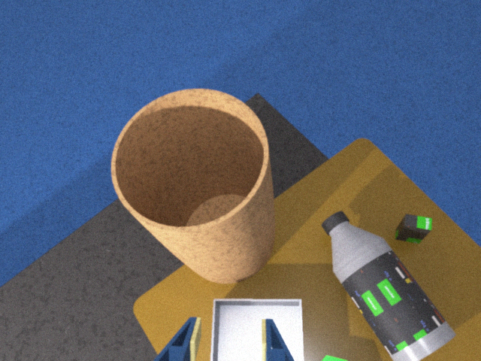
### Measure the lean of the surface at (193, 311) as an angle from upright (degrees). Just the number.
90

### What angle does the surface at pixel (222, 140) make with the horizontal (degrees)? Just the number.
89

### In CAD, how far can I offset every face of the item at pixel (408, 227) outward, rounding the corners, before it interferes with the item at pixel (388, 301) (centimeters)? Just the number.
2.3

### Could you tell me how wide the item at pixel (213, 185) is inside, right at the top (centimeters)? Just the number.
12.0

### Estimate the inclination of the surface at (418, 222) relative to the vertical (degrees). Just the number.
90

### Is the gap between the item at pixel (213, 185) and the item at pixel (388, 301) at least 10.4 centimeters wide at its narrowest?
No.

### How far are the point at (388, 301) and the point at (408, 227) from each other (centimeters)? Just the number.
8.8

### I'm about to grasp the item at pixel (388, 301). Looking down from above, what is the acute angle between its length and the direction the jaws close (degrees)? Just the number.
59

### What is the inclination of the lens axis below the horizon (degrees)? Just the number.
65

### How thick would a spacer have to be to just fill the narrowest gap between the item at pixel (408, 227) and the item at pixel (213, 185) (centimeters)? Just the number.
14.0

